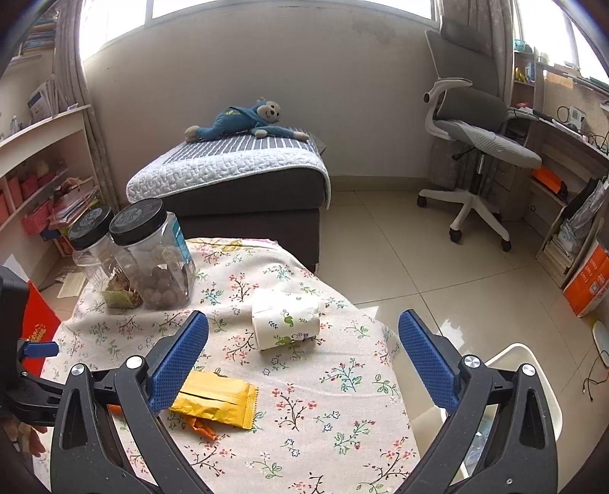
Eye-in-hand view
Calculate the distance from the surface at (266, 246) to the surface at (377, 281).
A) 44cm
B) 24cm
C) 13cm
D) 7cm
A
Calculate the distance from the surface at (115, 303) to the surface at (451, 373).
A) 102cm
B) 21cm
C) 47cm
C
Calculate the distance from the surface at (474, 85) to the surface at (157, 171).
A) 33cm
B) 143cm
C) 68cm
B
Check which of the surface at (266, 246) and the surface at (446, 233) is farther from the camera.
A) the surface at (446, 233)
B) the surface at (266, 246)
A
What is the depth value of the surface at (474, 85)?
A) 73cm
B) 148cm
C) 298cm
A
